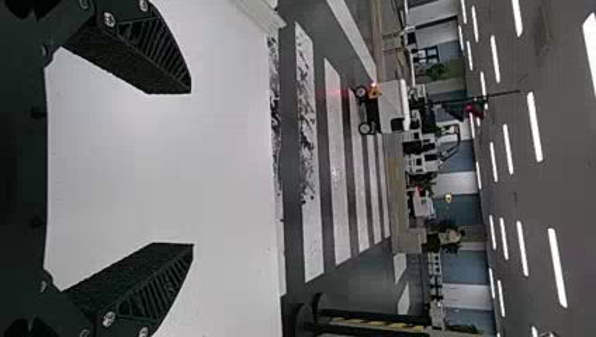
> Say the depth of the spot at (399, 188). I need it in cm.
751.2 cm
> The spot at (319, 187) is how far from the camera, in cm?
288.9 cm
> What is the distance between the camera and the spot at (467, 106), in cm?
585.7 cm
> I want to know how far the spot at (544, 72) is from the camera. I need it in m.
4.758 m
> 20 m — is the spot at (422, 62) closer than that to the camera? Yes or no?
yes
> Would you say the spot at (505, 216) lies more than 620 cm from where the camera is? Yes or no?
yes
